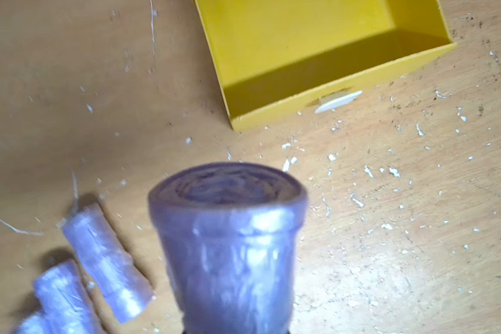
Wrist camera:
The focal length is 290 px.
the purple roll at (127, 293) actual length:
4.0 inches.
